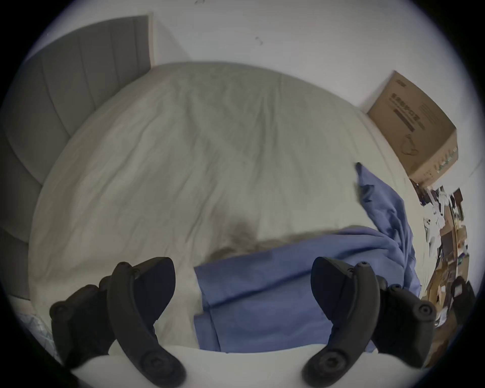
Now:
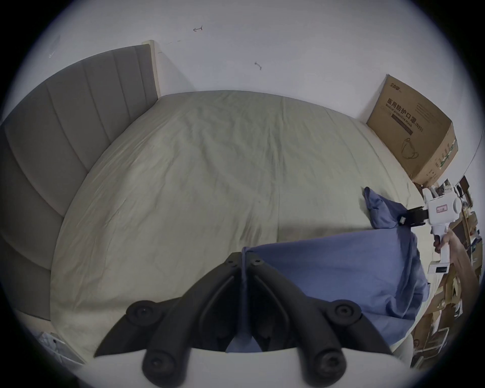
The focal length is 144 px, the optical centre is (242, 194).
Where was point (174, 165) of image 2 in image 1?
[154, 123]
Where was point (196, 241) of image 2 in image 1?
[163, 201]
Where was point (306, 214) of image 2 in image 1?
[297, 182]
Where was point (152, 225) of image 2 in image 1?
[120, 184]
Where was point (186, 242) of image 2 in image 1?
[152, 203]
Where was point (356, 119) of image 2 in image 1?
[357, 107]
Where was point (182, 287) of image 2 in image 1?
[142, 256]
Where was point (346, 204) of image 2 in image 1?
[342, 181]
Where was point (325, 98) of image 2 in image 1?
[327, 81]
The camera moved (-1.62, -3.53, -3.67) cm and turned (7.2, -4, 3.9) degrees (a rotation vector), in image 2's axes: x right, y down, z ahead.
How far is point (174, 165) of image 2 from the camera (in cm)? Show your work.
In image 1: (154, 123)
Lens distortion: too large to triangulate
Depth by eye ≈ 29.2 cm
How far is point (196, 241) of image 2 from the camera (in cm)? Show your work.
In image 1: (163, 201)
Lens distortion: too large to triangulate
Depth by eye ≈ 20.5 cm
